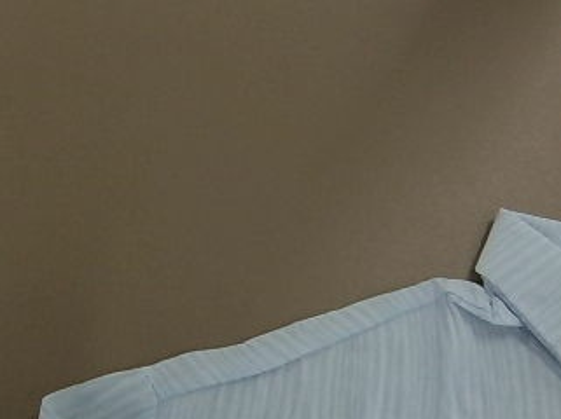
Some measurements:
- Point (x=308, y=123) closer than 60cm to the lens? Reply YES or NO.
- YES
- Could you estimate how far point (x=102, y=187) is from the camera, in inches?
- Estimated at 14.5in.
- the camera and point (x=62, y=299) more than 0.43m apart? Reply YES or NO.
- NO
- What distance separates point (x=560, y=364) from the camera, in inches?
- The camera is 14.2in from point (x=560, y=364).
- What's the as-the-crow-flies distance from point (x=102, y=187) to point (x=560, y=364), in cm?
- 21.7cm or so.
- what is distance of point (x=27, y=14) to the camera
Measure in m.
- Roughly 0.409m from the viewpoint.
